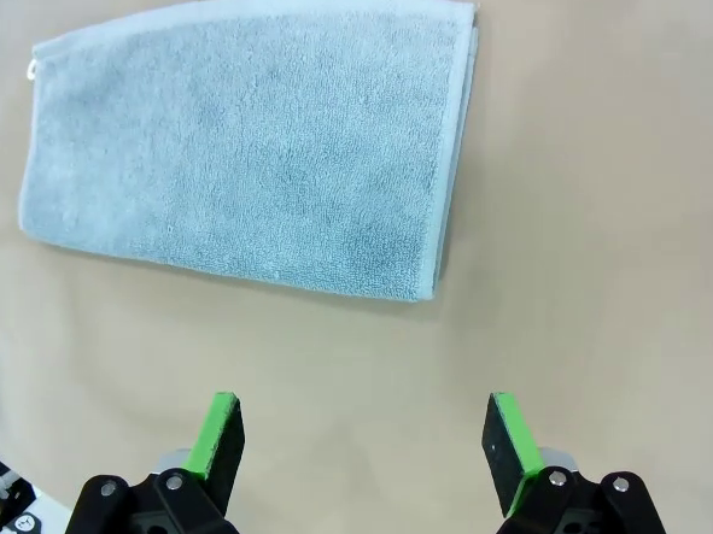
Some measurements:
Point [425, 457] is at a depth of twenty-seven centimetres.
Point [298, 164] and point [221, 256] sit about eight centimetres from each other.
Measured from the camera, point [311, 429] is twenty-eight centimetres away.
